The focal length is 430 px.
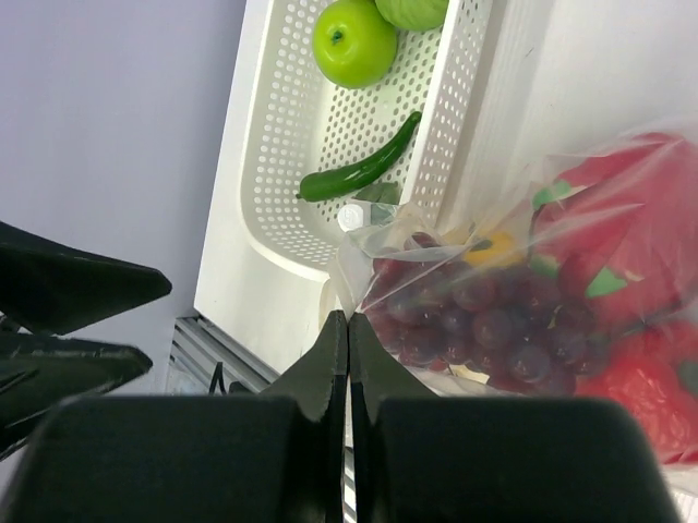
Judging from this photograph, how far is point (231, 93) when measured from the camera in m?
0.656

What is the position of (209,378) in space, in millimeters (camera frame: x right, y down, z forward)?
(-228, 179, 678)

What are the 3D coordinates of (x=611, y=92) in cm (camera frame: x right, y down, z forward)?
(18.5, -12.5, 30.3)

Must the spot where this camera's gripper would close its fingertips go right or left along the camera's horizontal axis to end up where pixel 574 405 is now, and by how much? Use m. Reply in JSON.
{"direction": "right", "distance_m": 0.020}

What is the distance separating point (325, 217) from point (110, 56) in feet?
1.263

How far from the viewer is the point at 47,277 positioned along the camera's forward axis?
0.603ft

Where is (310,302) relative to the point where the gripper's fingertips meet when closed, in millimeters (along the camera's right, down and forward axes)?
(-50, 25, 370)

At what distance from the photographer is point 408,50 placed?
42.2cm

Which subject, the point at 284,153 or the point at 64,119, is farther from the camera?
the point at 64,119

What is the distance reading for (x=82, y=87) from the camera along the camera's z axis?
563mm

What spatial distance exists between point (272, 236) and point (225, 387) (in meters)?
0.299

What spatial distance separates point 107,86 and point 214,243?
0.262m

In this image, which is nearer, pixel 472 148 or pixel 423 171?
pixel 423 171

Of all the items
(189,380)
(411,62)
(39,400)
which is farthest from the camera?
(189,380)

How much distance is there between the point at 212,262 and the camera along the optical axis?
68.6cm

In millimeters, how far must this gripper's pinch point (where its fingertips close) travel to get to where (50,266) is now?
133

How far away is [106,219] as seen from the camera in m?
0.633

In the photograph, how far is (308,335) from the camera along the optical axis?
517 mm

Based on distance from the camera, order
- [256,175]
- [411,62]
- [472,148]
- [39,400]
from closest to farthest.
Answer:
1. [39,400]
2. [472,148]
3. [411,62]
4. [256,175]

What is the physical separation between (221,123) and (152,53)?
0.143 metres

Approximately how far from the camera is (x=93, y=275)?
188mm

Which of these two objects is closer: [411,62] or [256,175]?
[411,62]

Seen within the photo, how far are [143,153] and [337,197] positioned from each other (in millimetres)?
352

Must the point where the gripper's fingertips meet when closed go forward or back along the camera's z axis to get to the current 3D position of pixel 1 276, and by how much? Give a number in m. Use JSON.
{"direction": "forward", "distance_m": 0.030}

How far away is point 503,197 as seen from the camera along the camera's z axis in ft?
1.160

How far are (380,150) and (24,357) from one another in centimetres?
34.3

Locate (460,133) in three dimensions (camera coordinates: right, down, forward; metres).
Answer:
(0.094, -0.117, 0.374)
